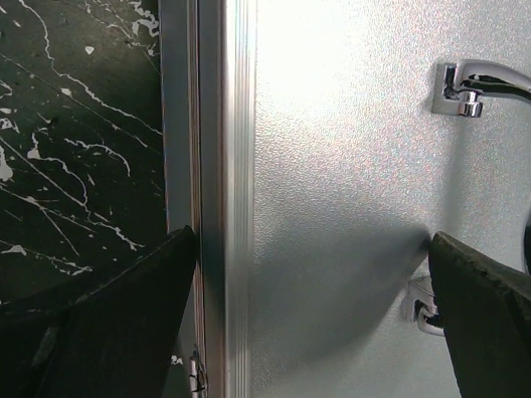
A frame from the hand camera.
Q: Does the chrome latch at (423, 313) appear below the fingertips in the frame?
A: Yes.
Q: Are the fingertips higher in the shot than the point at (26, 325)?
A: Yes.
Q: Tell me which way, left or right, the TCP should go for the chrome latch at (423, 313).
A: Right.
